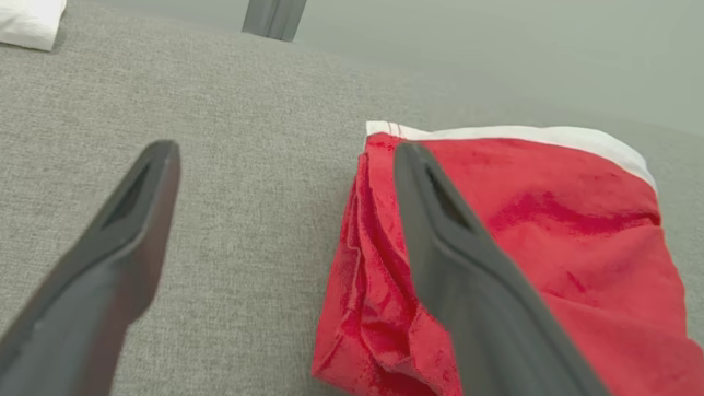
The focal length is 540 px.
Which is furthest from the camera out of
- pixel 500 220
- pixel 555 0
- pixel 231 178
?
pixel 555 0

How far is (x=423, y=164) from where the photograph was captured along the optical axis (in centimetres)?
9.9

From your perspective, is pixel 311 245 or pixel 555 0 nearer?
pixel 311 245

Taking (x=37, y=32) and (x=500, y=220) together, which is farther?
(x=37, y=32)

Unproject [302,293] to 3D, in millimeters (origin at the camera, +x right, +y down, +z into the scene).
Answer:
(-21, 40, 232)

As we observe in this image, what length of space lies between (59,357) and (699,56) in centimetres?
111.4

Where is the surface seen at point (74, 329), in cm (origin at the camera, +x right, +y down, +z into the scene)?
(-3.4, 1.6, 6.3)

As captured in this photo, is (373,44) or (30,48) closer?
(30,48)

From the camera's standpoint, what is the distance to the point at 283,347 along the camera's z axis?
0.211 meters

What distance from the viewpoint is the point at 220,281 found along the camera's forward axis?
8.65 inches

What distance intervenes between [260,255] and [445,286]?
16.2cm

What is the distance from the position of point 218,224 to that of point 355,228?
67mm

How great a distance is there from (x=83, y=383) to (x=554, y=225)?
21.7 cm

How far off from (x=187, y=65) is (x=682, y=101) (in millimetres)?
975

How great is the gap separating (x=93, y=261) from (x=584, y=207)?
22.6 centimetres

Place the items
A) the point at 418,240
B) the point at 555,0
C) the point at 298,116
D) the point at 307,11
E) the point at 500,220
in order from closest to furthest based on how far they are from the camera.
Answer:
the point at 418,240 → the point at 500,220 → the point at 298,116 → the point at 307,11 → the point at 555,0

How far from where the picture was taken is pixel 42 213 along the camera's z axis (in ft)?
0.682

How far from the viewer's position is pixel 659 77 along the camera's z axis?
962mm

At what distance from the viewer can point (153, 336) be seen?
19.3 centimetres

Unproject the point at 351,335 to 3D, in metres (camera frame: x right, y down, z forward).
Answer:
(-0.001, 0.043, 0.178)

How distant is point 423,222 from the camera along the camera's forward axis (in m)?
0.089

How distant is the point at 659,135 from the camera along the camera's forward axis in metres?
0.580

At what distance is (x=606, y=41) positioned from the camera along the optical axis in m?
0.880
